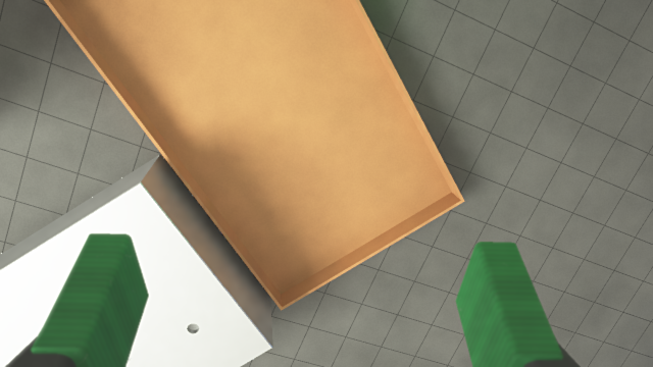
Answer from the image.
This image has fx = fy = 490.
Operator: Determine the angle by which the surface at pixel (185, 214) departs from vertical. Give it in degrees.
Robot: 0
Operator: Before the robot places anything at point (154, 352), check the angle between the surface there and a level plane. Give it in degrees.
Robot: 0
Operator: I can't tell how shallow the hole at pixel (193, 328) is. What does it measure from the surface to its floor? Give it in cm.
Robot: 0.3
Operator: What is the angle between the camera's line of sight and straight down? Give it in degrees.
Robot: 20
